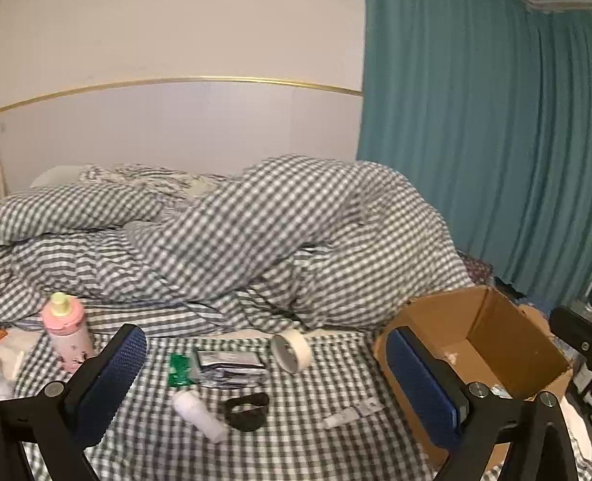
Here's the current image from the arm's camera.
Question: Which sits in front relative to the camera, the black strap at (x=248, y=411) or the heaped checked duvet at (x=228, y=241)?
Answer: The black strap.

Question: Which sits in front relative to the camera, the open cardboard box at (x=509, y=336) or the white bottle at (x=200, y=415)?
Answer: The white bottle.

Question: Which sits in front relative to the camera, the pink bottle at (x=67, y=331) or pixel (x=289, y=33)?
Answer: The pink bottle at (x=67, y=331).

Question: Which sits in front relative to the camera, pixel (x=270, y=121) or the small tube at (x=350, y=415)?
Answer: The small tube at (x=350, y=415).

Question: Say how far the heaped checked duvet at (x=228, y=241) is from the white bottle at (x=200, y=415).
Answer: approx 0.295 metres

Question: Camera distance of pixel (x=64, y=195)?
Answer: Maybe 0.485 metres.

